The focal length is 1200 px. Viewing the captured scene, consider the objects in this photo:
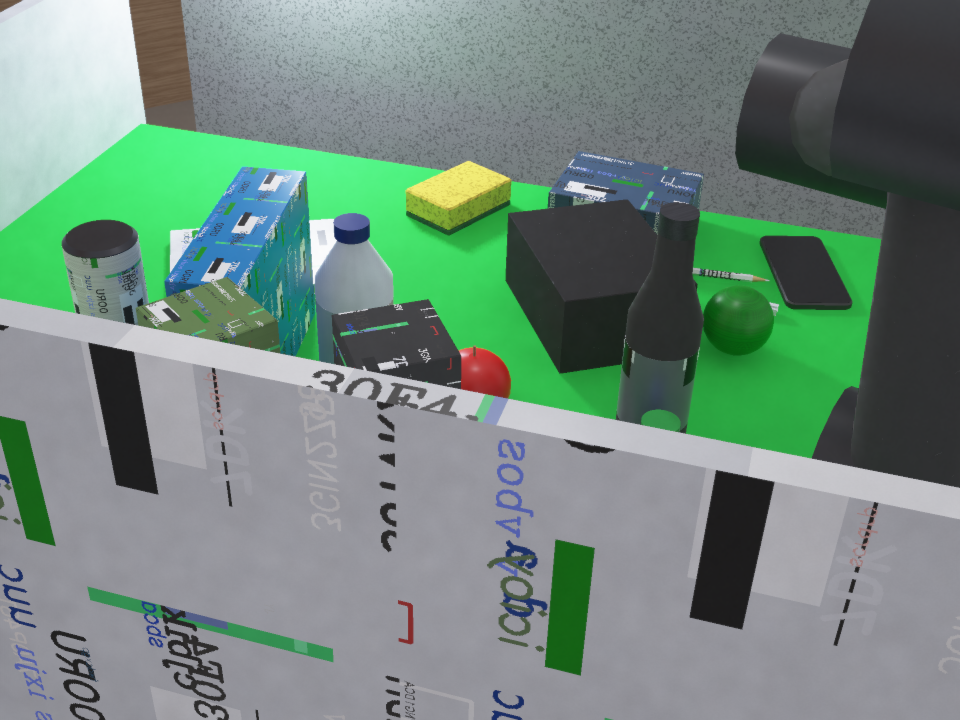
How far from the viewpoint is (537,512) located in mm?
539

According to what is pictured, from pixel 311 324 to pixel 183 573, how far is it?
1.834 feet

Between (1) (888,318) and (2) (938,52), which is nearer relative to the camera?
(2) (938,52)

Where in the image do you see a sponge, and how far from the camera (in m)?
(458,197), 1.330 m

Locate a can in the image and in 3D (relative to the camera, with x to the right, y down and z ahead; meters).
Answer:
[105,270], at (-0.328, -0.078, 1.049)

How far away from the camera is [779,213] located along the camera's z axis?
1.549 m

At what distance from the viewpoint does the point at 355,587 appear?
0.603m

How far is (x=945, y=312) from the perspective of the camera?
0.586 meters

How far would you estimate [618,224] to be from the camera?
46.88 inches

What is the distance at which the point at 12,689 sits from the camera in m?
0.749

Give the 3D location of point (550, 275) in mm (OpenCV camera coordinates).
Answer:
(65, -78, 1107)

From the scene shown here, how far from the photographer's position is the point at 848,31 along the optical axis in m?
1.399

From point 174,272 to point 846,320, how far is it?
66.4 centimetres

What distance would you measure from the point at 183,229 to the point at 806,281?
2.218 feet

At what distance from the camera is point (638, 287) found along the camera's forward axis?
109.4cm

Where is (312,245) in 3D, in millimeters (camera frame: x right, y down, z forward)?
(-179, -122, 1276)

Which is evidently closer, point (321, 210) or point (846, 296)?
point (846, 296)

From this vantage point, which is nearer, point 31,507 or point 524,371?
point 31,507

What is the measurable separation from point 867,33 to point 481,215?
2.853 ft
